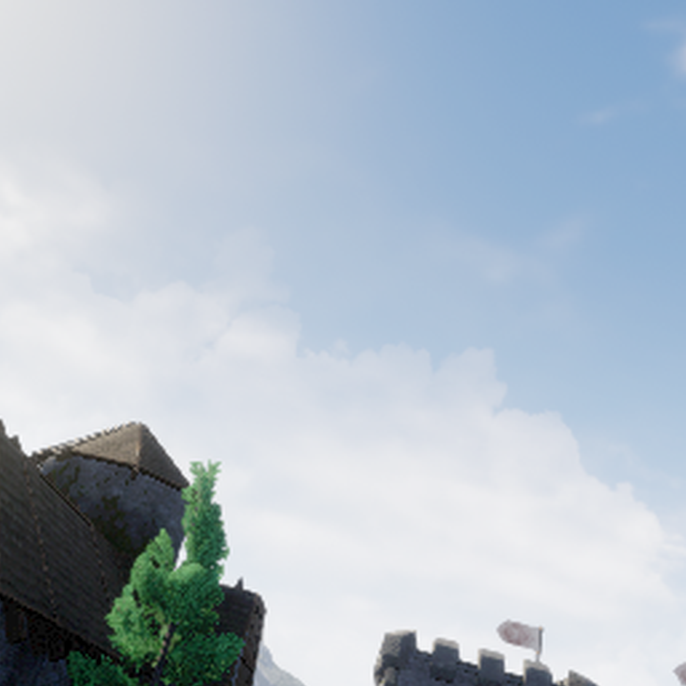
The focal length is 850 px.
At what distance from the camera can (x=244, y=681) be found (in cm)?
2821

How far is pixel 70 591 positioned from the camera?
61.3ft

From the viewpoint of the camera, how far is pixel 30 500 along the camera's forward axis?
17552 millimetres

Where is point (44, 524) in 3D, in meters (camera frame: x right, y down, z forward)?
(-6.60, 3.92, 18.10)

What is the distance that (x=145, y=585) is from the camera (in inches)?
650

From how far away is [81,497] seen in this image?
26970 mm

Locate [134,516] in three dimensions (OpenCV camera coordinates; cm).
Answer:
(-691, 558, 2722)

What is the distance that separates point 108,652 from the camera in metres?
20.2

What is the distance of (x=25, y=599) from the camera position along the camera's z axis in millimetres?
14952

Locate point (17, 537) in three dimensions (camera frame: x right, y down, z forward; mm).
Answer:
(-6229, 3651, 15666)

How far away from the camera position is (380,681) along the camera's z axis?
184ft

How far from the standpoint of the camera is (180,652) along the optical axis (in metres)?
16.0
